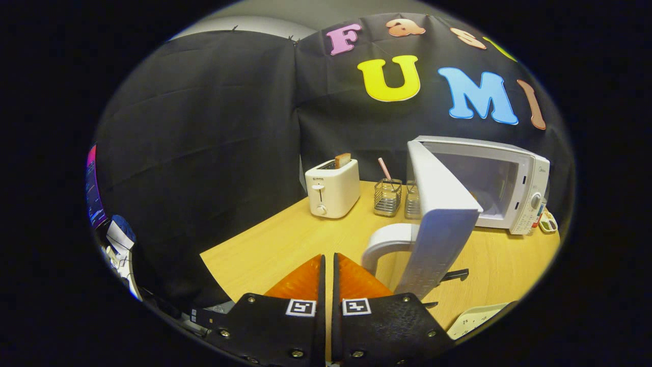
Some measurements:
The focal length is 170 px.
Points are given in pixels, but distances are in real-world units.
How far does the point at 341,69 sit from the point at 236,78? A rough figure will do.
approx. 56 centimetres
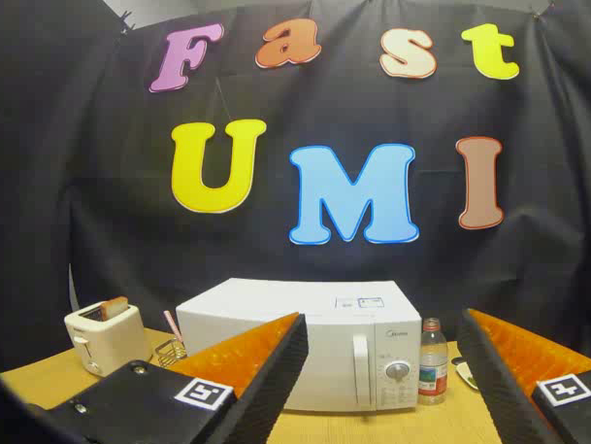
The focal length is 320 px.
How far does the round dial seen at 397,371 sit from the point at 238,392? A rough figure will do.
approx. 43 centimetres
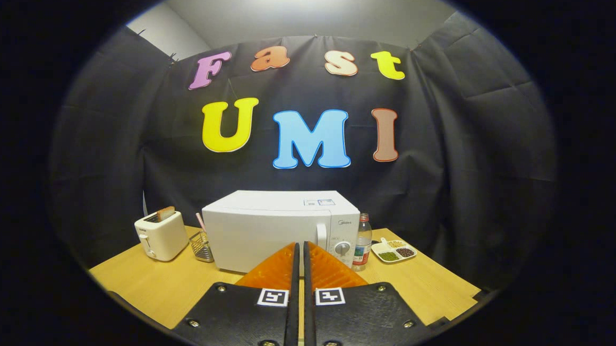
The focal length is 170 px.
How far does the point at 179,203 sit from the door handle seen at 322,235? A rough figure will do.
approx. 81 centimetres
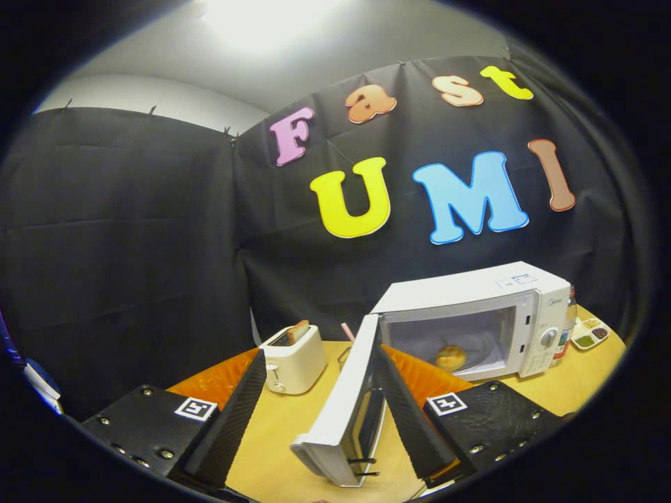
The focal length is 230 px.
How far does the point at 308,135 sit from the point at 216,179? A rough figure will do.
approx. 50 centimetres
